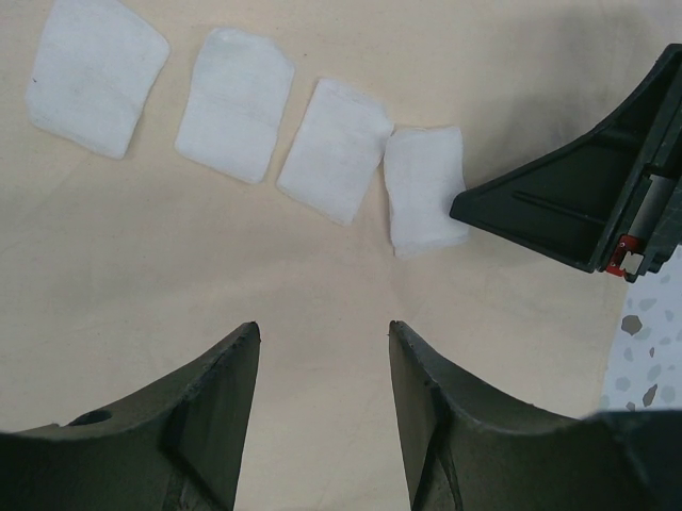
Q: please estimate depth for the spot at pixel [542, 190]
Answer in cm. Just the number.
A: 20.9
Q: How far off is the spot at pixel [542, 190] from the spot at pixel [455, 204] (cm)? Just the number.
A: 4.7
Q: I want to know how far the spot at pixel [455, 204] is from the camera. Answer in cm. Just the number.
A: 23.7
Q: dist the spot at pixel [139, 197] to the spot at pixel [158, 314] (cm)? Just the number.
A: 6.3
